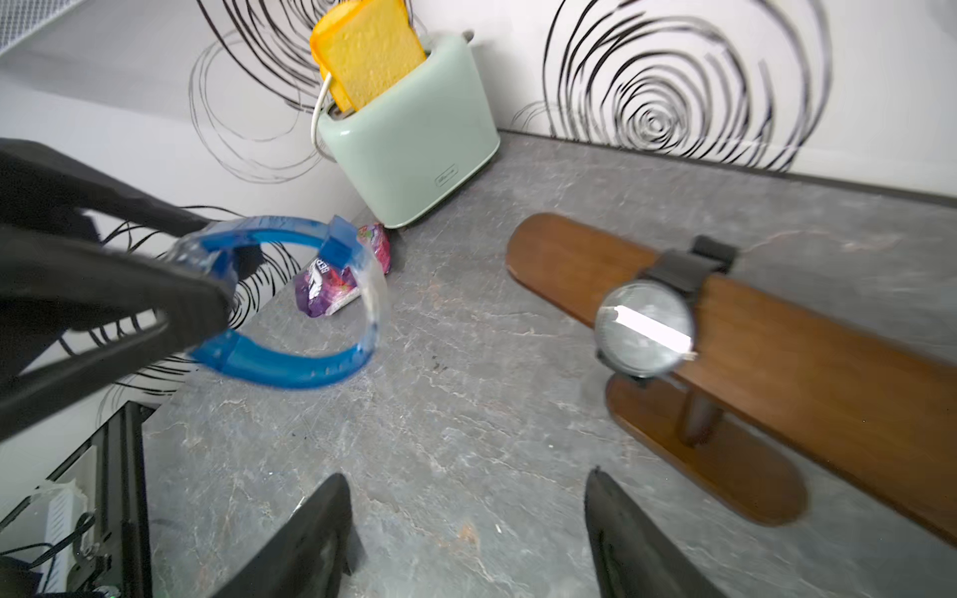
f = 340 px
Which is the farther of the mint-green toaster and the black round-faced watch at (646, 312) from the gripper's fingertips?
the mint-green toaster
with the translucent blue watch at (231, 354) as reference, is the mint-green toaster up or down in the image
up
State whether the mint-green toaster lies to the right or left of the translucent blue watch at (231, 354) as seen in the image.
right
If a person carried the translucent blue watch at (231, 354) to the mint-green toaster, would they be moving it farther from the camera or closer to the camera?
farther
